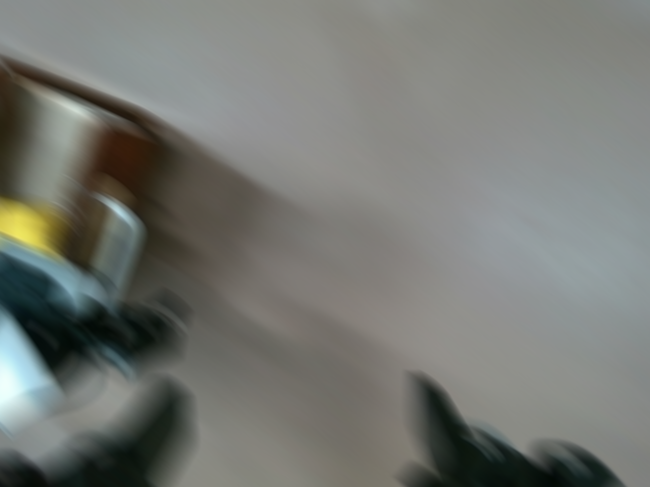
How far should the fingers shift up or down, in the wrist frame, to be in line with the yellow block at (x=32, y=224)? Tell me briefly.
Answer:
Roughly 2.1 inches up.
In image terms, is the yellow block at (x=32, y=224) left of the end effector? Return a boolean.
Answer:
True
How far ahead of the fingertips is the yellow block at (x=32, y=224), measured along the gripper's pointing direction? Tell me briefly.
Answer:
10.0 inches in the pointing direction.
